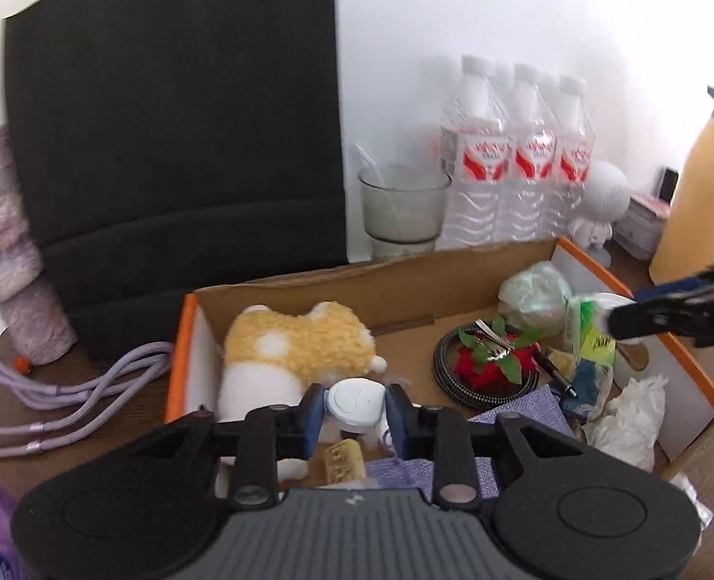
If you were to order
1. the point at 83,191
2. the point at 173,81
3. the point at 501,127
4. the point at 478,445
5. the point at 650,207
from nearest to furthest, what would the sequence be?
1. the point at 478,445
2. the point at 173,81
3. the point at 83,191
4. the point at 501,127
5. the point at 650,207

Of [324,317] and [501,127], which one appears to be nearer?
[324,317]

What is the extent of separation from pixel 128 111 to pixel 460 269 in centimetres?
27.4

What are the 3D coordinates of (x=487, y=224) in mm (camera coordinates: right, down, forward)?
(133, -68, 340)

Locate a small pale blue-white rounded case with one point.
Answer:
[357, 403]

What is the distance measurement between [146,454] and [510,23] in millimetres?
427

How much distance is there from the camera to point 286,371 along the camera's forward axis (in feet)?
0.675

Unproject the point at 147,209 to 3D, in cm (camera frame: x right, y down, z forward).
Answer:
(-14.4, -5.7, 20.9)

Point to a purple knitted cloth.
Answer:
(528, 409)

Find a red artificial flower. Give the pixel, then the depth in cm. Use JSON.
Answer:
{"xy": [480, 366], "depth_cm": 22.8}

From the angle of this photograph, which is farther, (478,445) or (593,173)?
(593,173)

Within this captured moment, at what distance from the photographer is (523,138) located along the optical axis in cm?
29.6

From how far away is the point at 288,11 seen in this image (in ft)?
0.505

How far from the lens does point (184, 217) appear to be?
8.63 inches

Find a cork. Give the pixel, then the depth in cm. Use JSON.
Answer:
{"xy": [341, 461], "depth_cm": 19.1}

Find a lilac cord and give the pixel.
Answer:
(64, 390)

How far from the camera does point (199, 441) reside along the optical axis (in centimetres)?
7.5

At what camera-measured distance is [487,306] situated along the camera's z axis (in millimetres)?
314

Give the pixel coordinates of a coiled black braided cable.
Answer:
(457, 381)

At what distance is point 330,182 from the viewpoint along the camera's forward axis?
0.734ft

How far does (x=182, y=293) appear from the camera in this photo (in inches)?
9.86

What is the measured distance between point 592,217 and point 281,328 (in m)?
0.393

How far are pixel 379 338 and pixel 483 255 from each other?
0.111m
